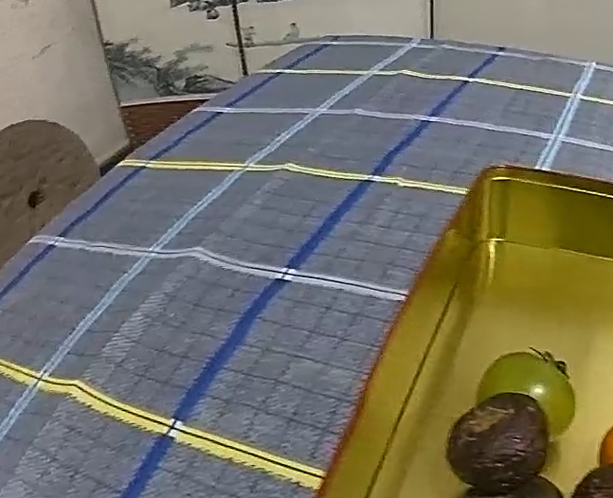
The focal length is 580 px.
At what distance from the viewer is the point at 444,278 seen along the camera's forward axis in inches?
9.86

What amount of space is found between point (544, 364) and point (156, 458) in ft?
0.540

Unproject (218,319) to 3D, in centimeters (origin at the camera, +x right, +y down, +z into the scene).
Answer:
(-4.6, 3.5, 30.1)

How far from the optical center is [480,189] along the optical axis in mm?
278

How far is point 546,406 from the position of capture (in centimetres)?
18.3

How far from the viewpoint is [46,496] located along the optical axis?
9.06 inches

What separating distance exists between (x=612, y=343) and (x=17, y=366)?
0.320m

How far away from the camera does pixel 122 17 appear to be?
5.065 feet

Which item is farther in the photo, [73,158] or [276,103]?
[73,158]

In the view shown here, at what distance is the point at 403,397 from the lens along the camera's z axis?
0.218 metres

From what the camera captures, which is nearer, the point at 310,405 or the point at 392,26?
the point at 310,405

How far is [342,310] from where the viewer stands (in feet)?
0.945

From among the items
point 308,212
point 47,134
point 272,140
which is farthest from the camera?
point 47,134

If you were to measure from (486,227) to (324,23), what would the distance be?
1.123 meters

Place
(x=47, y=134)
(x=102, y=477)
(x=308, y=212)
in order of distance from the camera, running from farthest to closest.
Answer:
(x=47, y=134)
(x=308, y=212)
(x=102, y=477)

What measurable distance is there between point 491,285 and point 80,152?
1.559 meters

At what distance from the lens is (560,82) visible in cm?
52.2

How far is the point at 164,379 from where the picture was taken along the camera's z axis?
27.3 centimetres

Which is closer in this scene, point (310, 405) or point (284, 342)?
point (310, 405)

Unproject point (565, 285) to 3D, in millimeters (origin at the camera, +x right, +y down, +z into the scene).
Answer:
(128, 15, 272)

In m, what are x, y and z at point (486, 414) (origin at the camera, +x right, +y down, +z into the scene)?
(0.056, 0.051, 0.171)

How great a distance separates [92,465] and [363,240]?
18.9 centimetres

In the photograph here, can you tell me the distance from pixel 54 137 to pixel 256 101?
1186 mm
